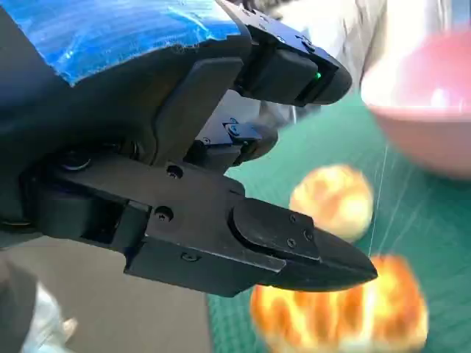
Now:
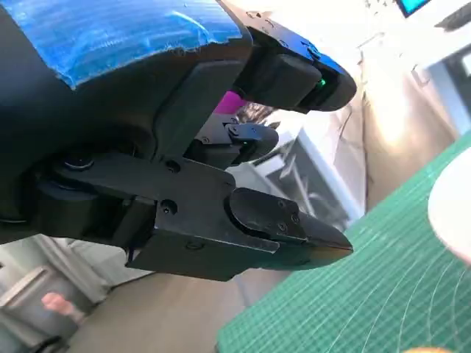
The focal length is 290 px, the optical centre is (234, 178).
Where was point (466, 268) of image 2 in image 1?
[385, 136]
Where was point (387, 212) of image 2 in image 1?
[349, 99]
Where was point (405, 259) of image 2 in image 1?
[347, 131]
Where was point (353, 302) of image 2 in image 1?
[300, 155]
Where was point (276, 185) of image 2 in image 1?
hidden
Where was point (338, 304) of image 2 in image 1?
[289, 156]
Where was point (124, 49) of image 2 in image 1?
moved
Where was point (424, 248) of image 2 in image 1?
[364, 124]
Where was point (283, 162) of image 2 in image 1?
hidden
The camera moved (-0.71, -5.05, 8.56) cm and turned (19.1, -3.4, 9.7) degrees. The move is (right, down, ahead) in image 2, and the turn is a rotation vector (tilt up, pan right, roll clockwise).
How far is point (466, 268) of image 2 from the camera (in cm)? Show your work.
Same point in image 1: (385, 136)
Lens distortion: small
Without the rotation = (385, 136) rotated by (-19.1, 3.4, -9.7) degrees = (405, 206)
Parallax in y = 206 - 268 = -62 px
Pixels from centre = 206 - 178 = 28 px
Depth = (focal length * move down - pixels from centre * move ahead) / parallax = (290 * (-5.05) - 28 * 8.56) / (-62) = (-1464.5 - 239.68) / (-62) = -1704.18 / (-62) = 27.5 cm
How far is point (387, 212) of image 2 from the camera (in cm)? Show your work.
Same point in image 1: (349, 99)
Lens distortion: small
Without the rotation = (349, 99) rotated by (-19.1, 3.4, -9.7) degrees = (357, 177)
Parallax in y = 177 - 212 = -35 px
Pixels from centre = 177 - 178 = -1 px
Depth = (focal length * move down - pixels from centre * move ahead) / parallax = (290 * (-5.05) - (-1) * 8.56) / (-35) = (-1464.5 - (-8.56)) / (-35) = -1455.94 / (-35) = 41.6 cm
